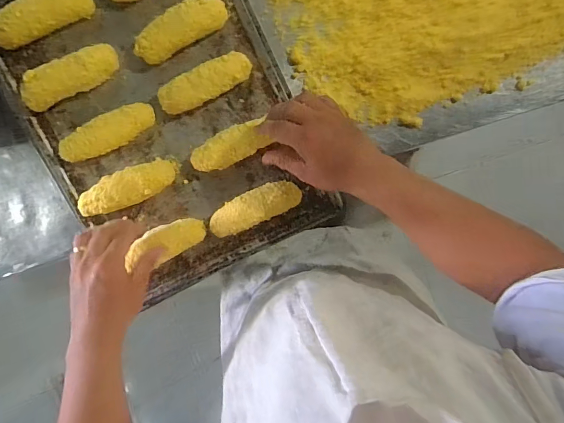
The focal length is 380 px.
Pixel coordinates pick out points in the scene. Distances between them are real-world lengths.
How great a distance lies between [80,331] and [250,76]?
374 mm

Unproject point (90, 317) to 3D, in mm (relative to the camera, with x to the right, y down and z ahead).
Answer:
(-205, 113, 411)

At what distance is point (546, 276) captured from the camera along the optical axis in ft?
1.163

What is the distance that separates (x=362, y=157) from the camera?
0.418 metres

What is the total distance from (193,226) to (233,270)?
25.3 centimetres

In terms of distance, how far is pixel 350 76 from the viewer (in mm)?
537

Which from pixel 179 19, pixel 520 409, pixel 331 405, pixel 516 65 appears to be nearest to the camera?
pixel 331 405

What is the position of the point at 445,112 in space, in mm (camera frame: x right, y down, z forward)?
(234, -141, 551)

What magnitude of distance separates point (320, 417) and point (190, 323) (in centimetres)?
130.4

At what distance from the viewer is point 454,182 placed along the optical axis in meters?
1.395

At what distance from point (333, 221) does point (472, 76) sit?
46.0cm

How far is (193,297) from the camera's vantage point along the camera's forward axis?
1431mm

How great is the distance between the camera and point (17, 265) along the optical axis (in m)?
0.570

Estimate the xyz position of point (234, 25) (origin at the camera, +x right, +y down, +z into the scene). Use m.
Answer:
(-0.063, -0.248, 0.510)

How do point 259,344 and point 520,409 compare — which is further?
point 259,344

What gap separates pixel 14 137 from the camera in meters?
0.549

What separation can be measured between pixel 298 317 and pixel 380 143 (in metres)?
0.320

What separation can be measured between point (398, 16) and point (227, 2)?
0.230 m

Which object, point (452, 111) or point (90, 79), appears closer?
point (90, 79)

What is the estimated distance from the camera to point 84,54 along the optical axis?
0.477 meters

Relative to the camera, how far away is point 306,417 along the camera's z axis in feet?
0.726

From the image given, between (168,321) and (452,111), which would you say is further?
(168,321)

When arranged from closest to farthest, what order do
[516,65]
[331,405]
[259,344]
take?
[331,405]
[259,344]
[516,65]
